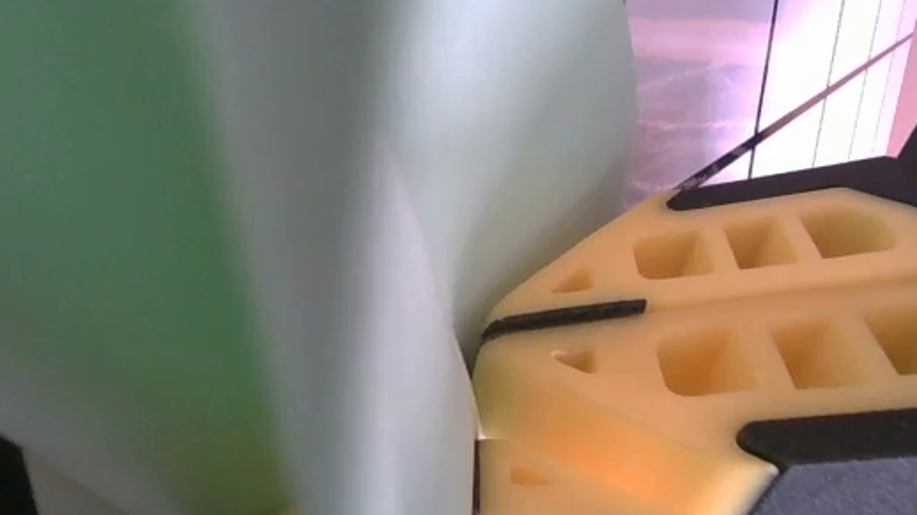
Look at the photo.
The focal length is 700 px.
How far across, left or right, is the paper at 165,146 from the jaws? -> 0.9 inches left
